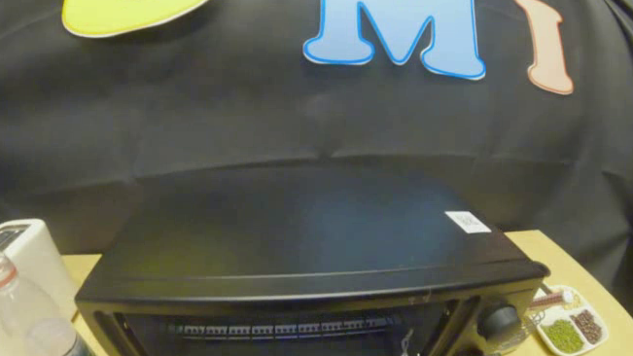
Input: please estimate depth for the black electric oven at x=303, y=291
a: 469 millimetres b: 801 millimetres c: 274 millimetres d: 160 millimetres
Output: d
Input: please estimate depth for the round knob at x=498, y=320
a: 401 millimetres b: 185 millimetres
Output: b
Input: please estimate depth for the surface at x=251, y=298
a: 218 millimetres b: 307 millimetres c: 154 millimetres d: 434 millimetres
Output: c
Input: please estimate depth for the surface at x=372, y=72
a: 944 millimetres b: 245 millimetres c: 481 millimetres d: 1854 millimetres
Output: c
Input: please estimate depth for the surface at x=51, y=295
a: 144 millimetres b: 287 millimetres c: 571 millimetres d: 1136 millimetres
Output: b
